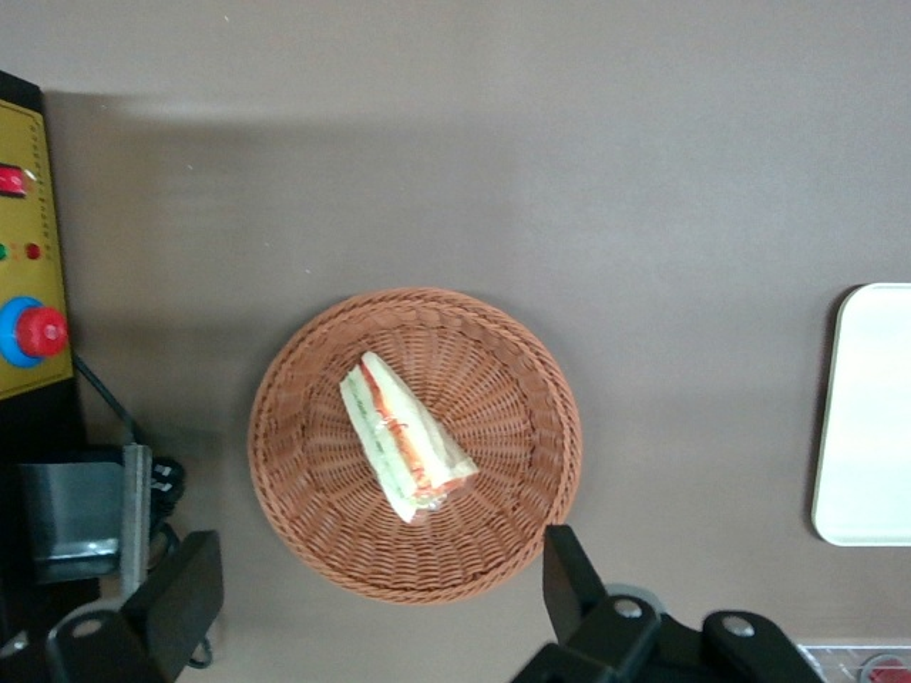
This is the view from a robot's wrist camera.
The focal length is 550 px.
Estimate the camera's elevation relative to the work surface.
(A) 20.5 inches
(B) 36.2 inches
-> (A)
